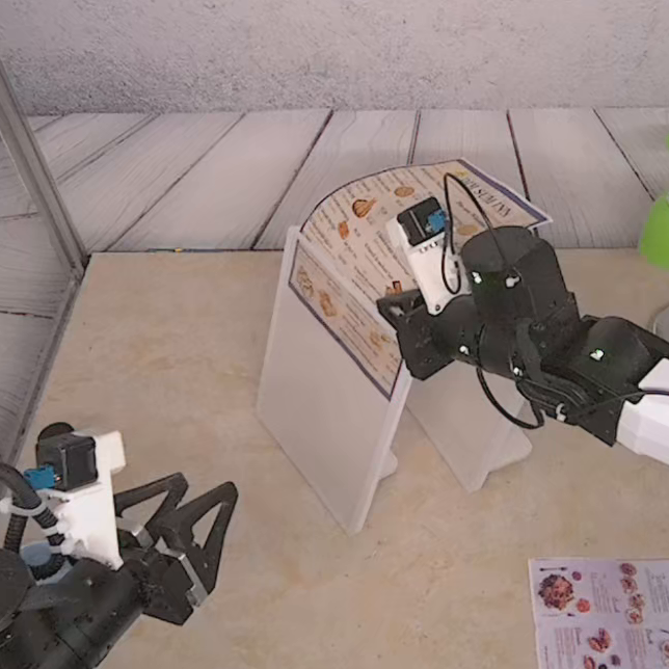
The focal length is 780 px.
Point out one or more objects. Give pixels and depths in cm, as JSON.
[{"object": "small pink food menu", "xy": [634, 622], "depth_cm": 87.0}]
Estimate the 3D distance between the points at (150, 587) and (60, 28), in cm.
75.5
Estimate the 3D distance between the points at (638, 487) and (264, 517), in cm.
46.5
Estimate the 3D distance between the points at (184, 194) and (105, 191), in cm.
11.8
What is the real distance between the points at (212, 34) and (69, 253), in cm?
45.9
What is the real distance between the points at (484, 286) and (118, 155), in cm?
76.1
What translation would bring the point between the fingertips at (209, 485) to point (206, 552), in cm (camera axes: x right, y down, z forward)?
0.9, 3.8, -4.7
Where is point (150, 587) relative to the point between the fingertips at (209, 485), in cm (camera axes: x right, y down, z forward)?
-1.7, 4.8, -9.2
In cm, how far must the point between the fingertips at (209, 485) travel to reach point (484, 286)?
26.8
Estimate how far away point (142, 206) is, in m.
1.204
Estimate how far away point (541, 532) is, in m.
0.942
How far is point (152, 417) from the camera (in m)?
1.058
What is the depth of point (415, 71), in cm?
103.8
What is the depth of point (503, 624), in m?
0.871
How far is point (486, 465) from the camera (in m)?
0.932
